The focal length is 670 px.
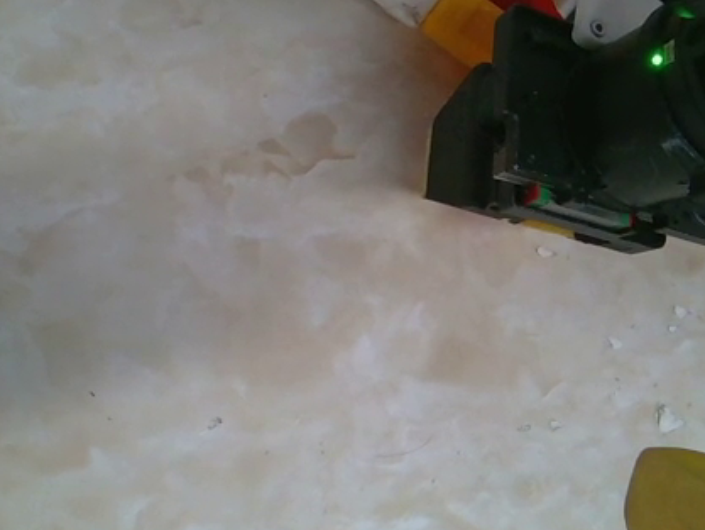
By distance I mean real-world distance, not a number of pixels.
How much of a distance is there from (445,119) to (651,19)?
0.09 m

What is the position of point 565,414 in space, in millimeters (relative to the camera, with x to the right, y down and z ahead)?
(95, 67, 312)

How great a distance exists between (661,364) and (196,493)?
23.2cm

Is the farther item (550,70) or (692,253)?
(692,253)

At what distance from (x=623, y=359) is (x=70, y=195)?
0.26 metres

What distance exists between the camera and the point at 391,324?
0.960 feet

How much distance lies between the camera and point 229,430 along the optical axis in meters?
0.25

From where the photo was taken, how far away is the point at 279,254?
0.924 feet

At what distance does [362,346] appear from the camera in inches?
11.20

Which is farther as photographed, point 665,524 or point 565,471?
point 565,471

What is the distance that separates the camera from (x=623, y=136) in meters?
0.20

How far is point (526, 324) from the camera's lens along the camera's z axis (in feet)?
1.04

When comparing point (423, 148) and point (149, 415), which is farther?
point (423, 148)

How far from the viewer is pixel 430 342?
0.973 ft

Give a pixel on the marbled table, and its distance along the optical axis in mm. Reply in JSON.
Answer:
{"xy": [102, 160], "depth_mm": 264}

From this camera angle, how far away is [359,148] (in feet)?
1.02

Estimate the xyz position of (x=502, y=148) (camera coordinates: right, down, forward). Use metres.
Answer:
(0.049, -0.039, 0.222)

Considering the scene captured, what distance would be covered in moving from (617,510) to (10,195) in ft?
0.95
